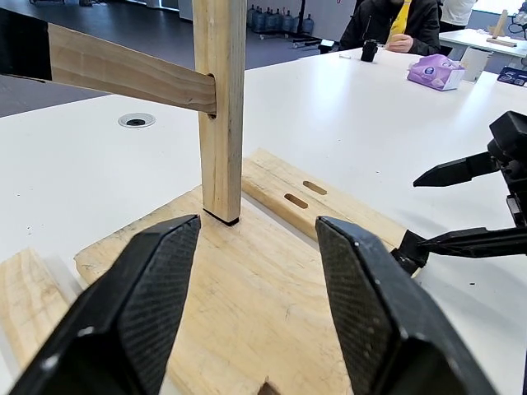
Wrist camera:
Lengthwise, the purple tissue pack comes in at around 14.6 centimetres.
The purple tissue pack appears at a camera distance of 70.1 centimetres.
